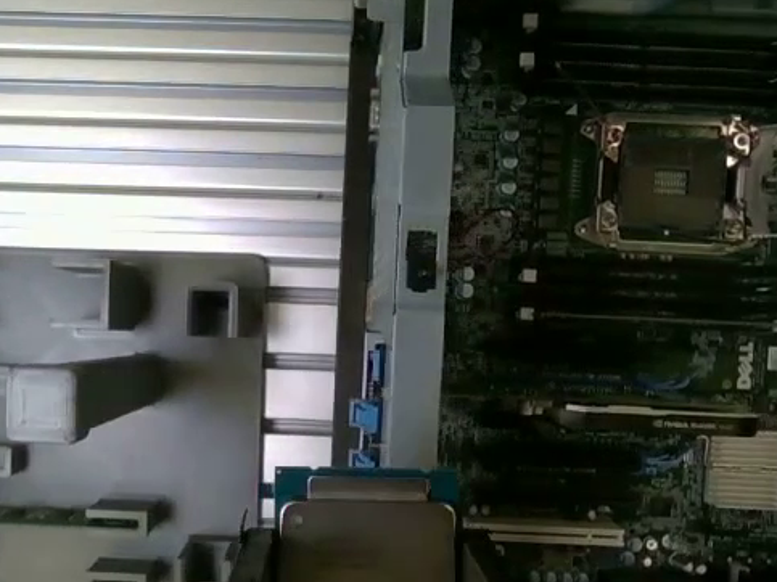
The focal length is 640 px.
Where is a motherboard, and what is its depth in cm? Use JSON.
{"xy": [634, 418], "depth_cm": 28.9}
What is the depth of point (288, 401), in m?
0.383
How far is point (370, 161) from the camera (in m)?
0.352
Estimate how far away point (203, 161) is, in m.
0.378
